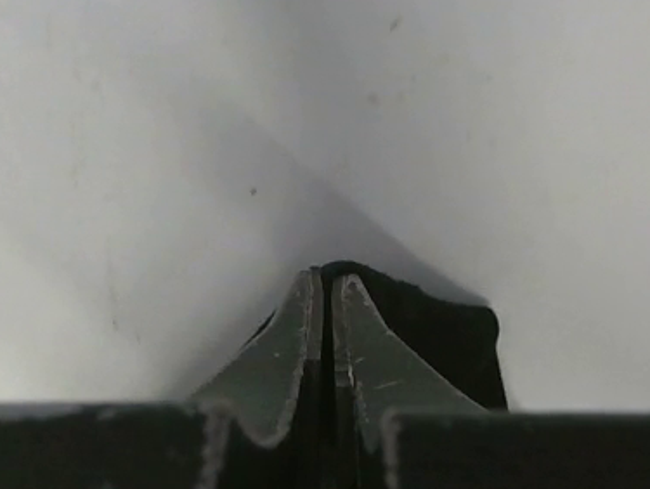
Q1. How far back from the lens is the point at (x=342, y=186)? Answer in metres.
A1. Maybe 0.168 metres.

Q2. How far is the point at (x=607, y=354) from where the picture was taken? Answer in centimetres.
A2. 16.7 centimetres or so.

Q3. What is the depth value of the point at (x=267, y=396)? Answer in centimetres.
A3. Roughly 8.2 centimetres from the viewpoint.

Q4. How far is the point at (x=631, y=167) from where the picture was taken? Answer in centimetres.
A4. 14.8 centimetres or so.

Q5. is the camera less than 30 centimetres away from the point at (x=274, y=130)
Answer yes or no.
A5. yes

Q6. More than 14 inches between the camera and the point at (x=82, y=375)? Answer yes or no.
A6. no

